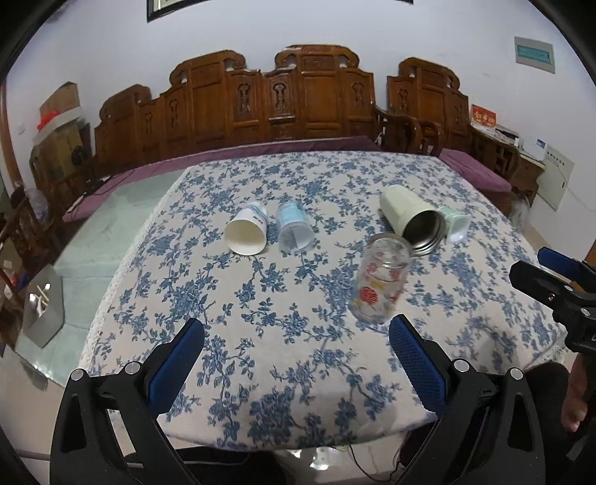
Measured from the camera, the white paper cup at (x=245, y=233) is 36.2 cm away.
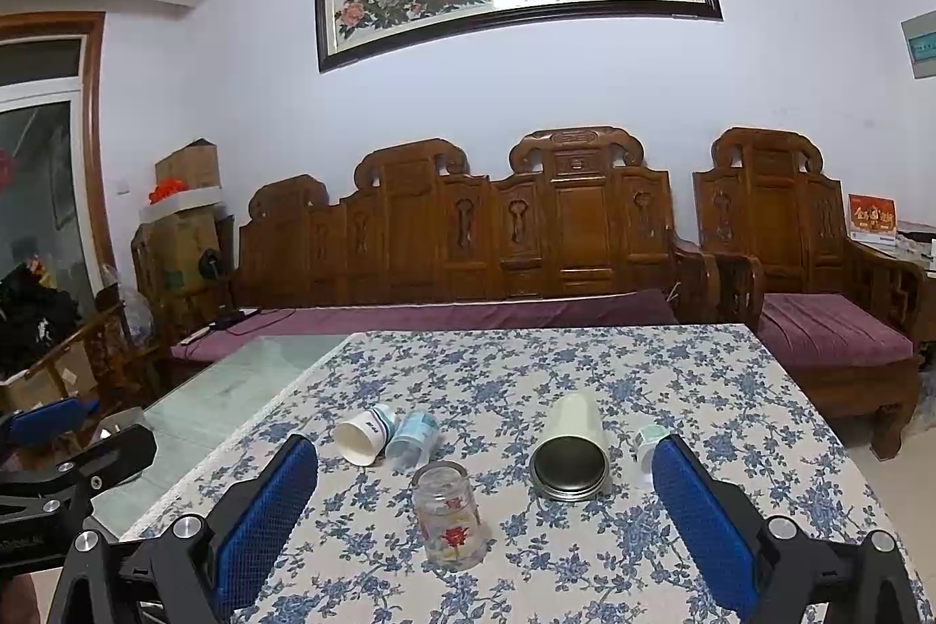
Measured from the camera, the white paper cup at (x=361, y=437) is 53.3 cm away.
